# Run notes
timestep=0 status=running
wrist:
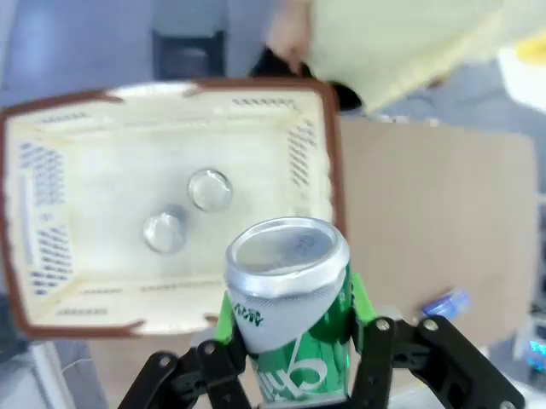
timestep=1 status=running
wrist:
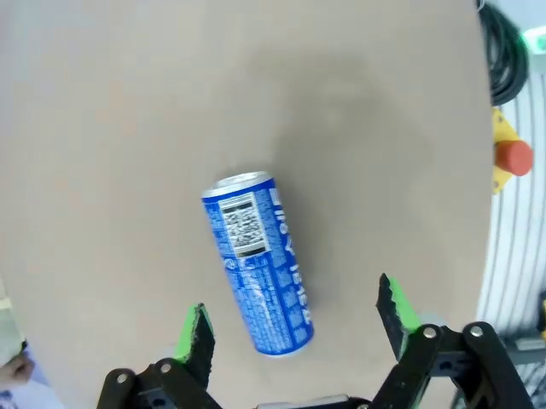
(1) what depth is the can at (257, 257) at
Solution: 20.1 cm
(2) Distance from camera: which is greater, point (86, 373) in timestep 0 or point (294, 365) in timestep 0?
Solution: Point (86, 373) in timestep 0
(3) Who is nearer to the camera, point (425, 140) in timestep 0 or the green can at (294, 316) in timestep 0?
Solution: The green can at (294, 316) in timestep 0
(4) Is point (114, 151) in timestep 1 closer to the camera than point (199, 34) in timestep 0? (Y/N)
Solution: Y
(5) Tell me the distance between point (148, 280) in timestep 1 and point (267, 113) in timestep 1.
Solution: 19.1 cm
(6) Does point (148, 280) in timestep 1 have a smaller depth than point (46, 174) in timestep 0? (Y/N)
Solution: Y
